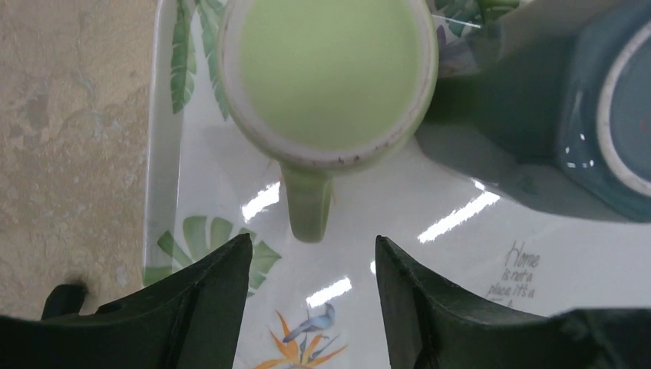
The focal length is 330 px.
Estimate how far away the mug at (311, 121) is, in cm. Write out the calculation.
Actual size ≈ 5.1 cm
Edge pixels: (235, 121), (421, 121)
Size in pixels = 421 - 235 = 186 px
Depth = focal length · actual size / size in pixels = 330 · 5.1 / 186 = 9.0 cm
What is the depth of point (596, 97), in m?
0.078
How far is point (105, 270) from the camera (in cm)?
22.1
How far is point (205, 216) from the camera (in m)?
0.206
